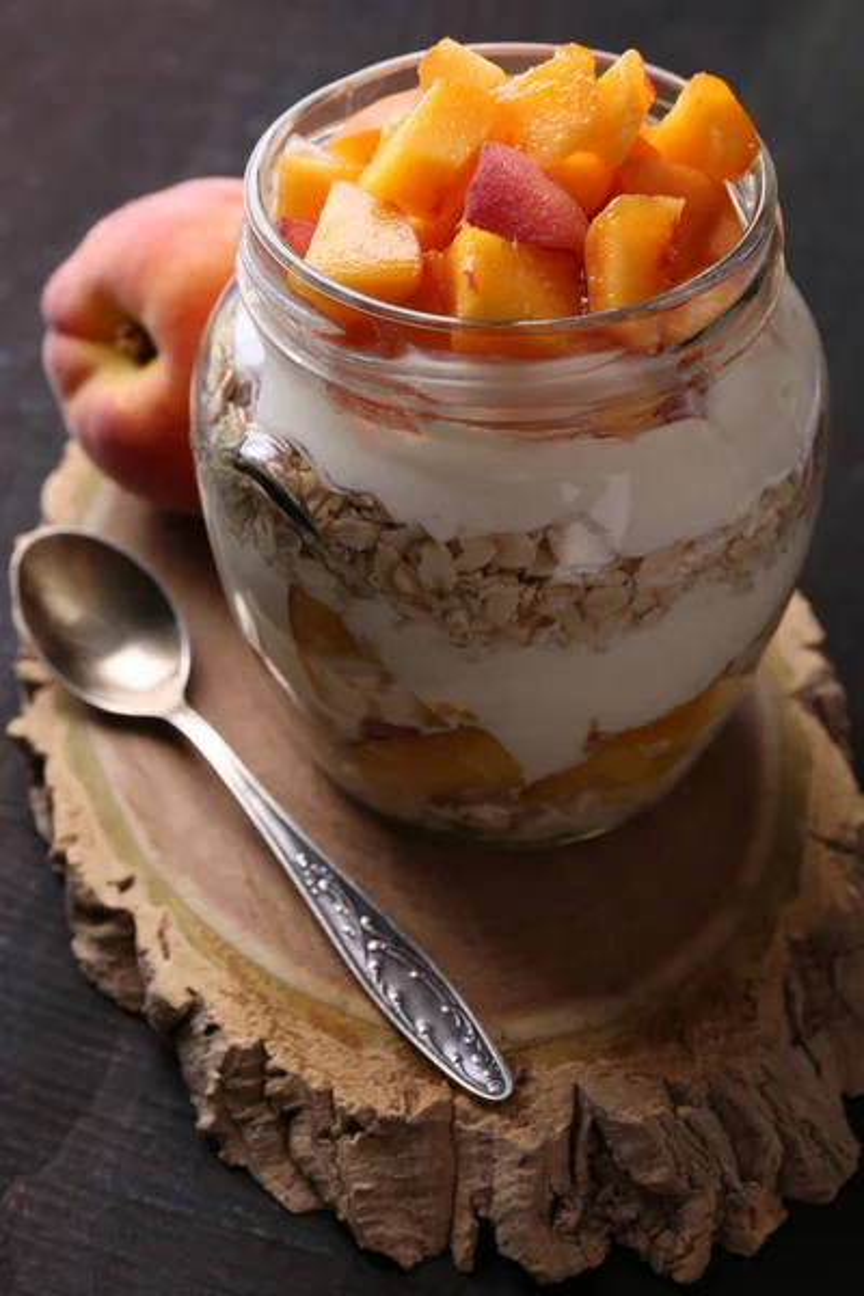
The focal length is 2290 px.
Could you work out the distance between the silver spoon at column 150, row 683 and the jar contents layered dessert at column 515, row 441 (mm)?
114 millimetres

Please work out how wide the jar contents layered dessert is. I need it in mm.
87 millimetres

I'd like the distance from the camera to the silver spoon. I need it in mm.
408 millimetres

